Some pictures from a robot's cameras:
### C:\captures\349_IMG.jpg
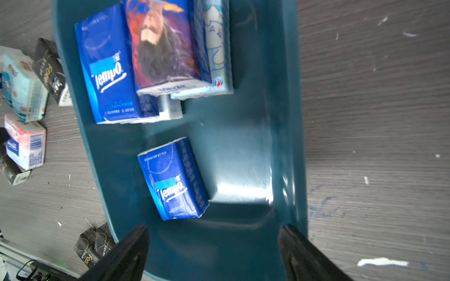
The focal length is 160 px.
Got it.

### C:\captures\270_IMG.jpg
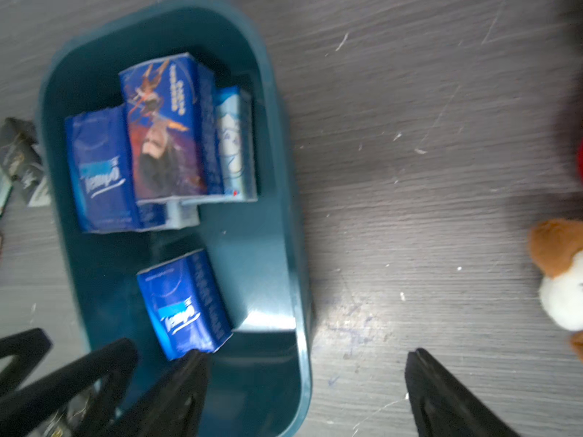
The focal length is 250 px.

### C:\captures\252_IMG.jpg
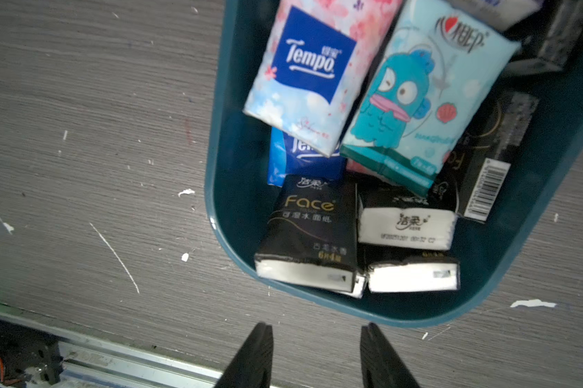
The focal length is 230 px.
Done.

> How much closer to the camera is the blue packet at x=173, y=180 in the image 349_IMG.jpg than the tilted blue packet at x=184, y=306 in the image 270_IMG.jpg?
3.5 centimeters
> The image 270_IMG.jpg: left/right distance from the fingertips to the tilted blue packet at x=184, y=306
left by 9.9 centimeters
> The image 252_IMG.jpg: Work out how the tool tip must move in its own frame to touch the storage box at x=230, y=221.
left by 5.6 centimeters, up by 1.5 centimeters and forward by 5.6 centimeters
